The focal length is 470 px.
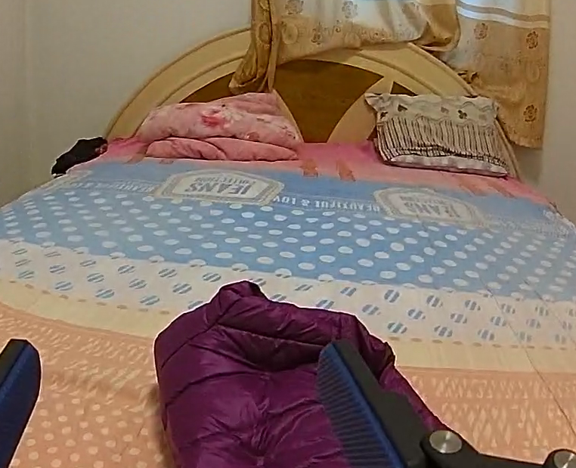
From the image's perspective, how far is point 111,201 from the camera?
1.066 meters

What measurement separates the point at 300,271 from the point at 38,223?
557 millimetres

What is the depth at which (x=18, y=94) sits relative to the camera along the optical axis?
1985mm

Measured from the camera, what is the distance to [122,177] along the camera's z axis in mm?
1298

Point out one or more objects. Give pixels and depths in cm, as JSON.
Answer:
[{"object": "pink folded bedding", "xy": [218, 132], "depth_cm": 157.2}, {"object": "headboard", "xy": [173, 79], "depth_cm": 197.5}, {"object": "patterned pillow", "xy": [441, 132], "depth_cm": 176.8}]

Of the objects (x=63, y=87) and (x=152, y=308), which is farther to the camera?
(x=63, y=87)

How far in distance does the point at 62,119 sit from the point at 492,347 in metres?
2.189

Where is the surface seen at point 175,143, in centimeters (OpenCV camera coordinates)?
(-37.9, -31.2, 153.9)

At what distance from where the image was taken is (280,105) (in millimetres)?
1951

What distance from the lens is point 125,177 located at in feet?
4.264

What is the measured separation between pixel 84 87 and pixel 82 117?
0.155 m

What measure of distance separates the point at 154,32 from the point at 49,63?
59.4cm

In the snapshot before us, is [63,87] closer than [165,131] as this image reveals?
No

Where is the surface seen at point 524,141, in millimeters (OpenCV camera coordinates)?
(1120, -403, 1933)

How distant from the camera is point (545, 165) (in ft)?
6.571

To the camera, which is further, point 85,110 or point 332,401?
point 85,110

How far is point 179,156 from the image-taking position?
60.60 inches

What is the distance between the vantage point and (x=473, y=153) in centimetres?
174.2
